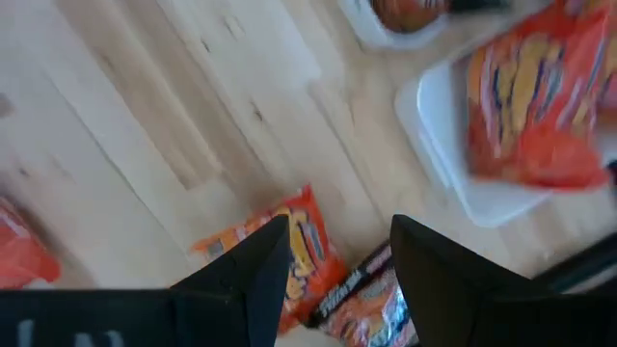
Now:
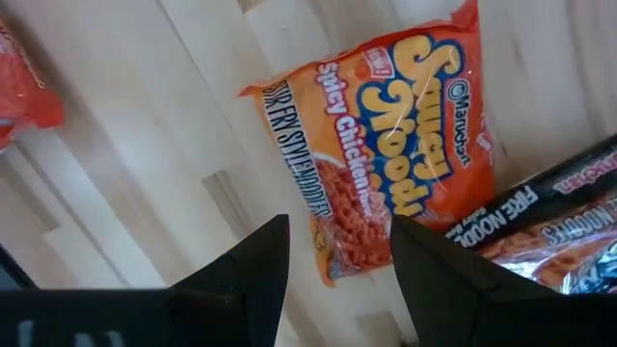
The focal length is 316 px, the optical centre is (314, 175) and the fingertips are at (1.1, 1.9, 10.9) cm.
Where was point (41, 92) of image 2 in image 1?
[45, 255]
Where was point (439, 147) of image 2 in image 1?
[307, 257]
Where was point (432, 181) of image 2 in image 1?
[307, 276]
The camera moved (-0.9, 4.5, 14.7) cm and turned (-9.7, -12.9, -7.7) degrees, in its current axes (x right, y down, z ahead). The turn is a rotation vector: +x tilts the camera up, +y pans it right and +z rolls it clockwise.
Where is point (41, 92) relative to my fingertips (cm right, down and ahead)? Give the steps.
In image 1: (45, 255)
Lens distortion: small
With the camera's turn undone = (45, 255) rotated by (9.7, 12.9, 7.7) degrees = (149, 166)
Parallax in x = 149 - 41 = 108 px
Pixels from centre = 149 - 314 = -165 px
Depth = (focal length * move right - pixels from centre * move ahead) / parallax = (316 * (-0.9) - (-165) * 14.7) / 108 = (-284.4 - (-2425.5)) / 108 = 2141.1 / 108 = 19.8 cm
Right of the camera ≈ -17.4 cm
Down from the camera ≈ -5.4 cm
Offset = (right, down, depth) - fingertips = (-17.4, -5.4, 19.8) - (1.1, 1.9, 10.9) = (-18.5, -7.3, 8.9) cm
If I closed now, would that point be between the fingertips? no
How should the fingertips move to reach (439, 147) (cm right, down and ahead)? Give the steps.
In image 1: (307, 257)
Lens distortion: small
With the camera's turn undone = (307, 257) rotated by (9.7, 12.9, 7.7) degrees = (371, 206)
Parallax in x = 371 - 439 = -68 px
Pixels from centre = 371 - 314 = 57 px
Depth = (focal length * move right - pixels from centre * move ahead) / parallax = (316 * (-0.9) - 57 * 14.7) / (-68) = (-284.4 - 837.9) / (-68) = -1122.3 / (-68) = 16.5 cm
Right of the camera = (x - centre x) * depth / focal length = (439 - 314) * 16.5 / 316 = 6.5 cm
Down from the camera = (y - centre y) * depth / focal length = (147 - 175) * 16.5 / 316 = -1.5 cm
Offset = (right, down, depth) - fingertips = (6.5, -1.5, 16.5) - (1.1, 1.9, 10.9) = (5.4, -3.4, 5.6) cm
If I closed now, would that point be between the fingertips? no
